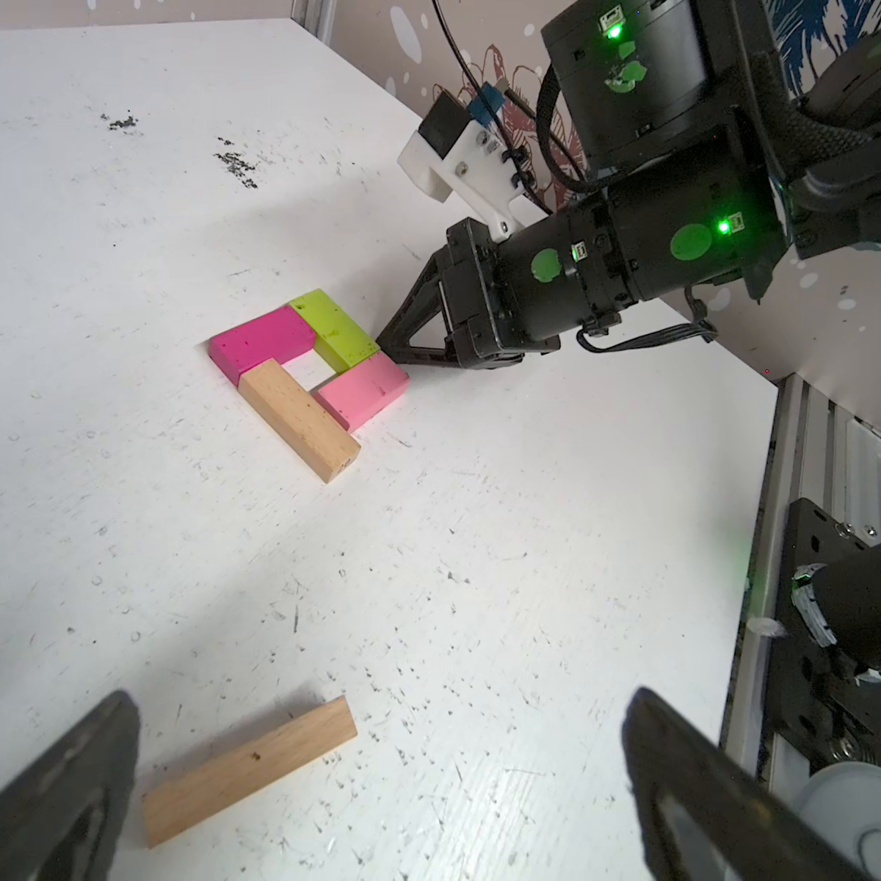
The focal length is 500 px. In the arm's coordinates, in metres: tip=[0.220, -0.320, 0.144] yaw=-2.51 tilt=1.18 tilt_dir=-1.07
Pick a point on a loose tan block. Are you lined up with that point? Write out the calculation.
Loose tan block: pixel (248, 770)
Going straight down, the gripper lands at: (282, 780)
Offset right in the image: about -0.012 m
Offset up in the image: about 0.002 m
Image right, in the arm's axes = (cos(yaw), sin(yaw)) = (cos(-2.51), sin(-2.51)) = (-0.807, -0.590)
Image up, in the arm's axes = (-sin(yaw), cos(yaw)) = (0.590, -0.807)
Move = offset right * image right + offset up * image up = -0.012 * (-0.807, -0.590) + 0.002 * (0.590, -0.807) = (0.011, 0.005) m
Target = tip + move = (0.220, -0.320) + (0.011, 0.005) = (0.231, -0.315) m
Distance to move = sqrt(0.011^2 + 0.005^2) = 0.012 m
Lined up (within 0.02 m)? 0.012 < 0.02, so yes
